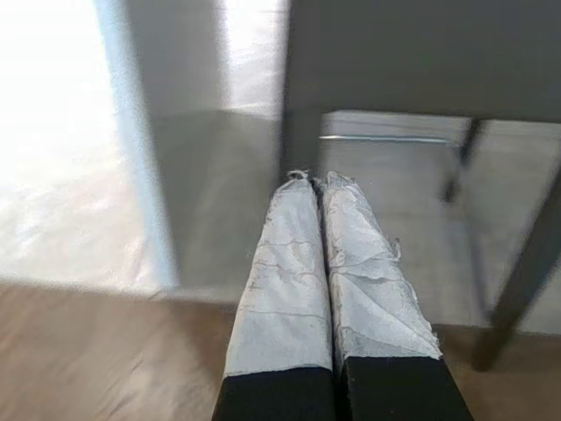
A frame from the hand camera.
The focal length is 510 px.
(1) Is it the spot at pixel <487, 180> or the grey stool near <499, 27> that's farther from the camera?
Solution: spot at pixel <487, 180>
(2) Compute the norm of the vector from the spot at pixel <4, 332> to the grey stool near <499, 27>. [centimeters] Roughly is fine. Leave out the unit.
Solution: 90
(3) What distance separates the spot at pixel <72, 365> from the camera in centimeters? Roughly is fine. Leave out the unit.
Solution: 87
